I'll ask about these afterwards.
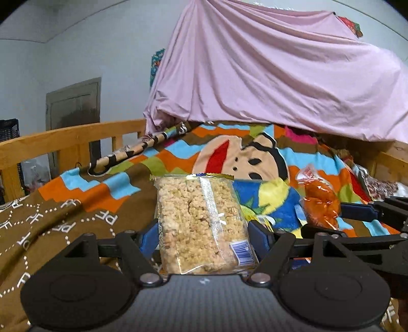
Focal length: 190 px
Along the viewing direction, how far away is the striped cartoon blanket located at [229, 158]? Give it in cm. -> Looks like 61.5 centimetres.
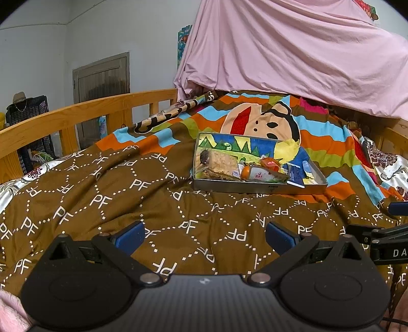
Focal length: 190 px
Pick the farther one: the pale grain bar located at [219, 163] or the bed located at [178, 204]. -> The pale grain bar, I'd say.
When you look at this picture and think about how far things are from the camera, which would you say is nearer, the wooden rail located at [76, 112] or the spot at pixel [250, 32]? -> The wooden rail located at [76, 112], I think.
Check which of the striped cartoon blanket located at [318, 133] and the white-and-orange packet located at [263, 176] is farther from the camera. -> My answer is the striped cartoon blanket.
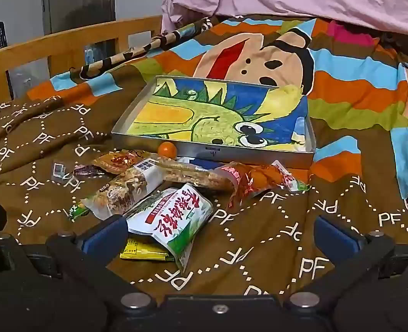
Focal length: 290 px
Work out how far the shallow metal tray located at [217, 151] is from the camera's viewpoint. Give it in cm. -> Close to 47.4 centimetres.
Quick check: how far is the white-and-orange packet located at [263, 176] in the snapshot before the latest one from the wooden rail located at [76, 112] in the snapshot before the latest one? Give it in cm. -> Straight line: 51.8 centimetres.
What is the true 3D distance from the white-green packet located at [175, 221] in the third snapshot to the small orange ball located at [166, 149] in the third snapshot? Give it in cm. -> Roughly 18.5 centimetres in a straight line.
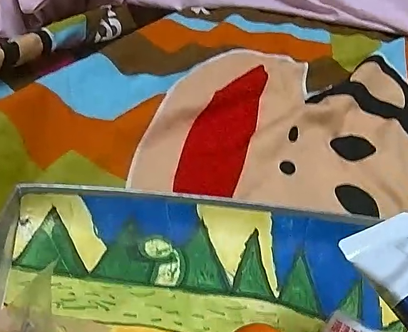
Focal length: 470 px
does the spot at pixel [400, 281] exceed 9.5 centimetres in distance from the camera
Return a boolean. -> True
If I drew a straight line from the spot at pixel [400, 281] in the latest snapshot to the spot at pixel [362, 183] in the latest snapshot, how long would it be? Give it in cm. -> Estimated: 24.1 centimetres.
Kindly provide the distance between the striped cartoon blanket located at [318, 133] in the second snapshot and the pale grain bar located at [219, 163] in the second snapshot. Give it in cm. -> Best guess: 48.7 centimetres.
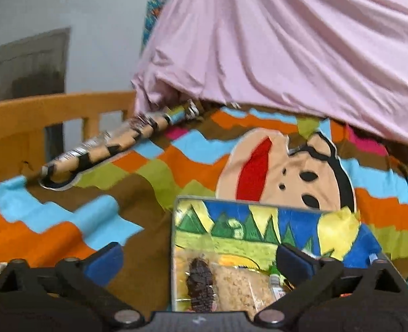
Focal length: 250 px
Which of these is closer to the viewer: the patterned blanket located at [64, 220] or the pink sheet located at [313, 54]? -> The patterned blanket is closer.
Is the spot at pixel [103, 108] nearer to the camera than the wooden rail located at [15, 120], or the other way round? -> The wooden rail located at [15, 120] is closer to the camera.
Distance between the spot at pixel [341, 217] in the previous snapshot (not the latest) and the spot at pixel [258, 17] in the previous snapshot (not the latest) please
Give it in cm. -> I'd say 35.4 centimetres.
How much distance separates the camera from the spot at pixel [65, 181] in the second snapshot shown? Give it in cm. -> The spot at pixel [65, 181] in the second snapshot shown sits about 30.4 centimetres away.
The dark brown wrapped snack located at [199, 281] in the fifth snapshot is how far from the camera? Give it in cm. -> Roughly 21.7 centimetres.
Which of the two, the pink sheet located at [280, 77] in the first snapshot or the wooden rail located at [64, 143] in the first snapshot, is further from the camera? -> The pink sheet sits farther back.
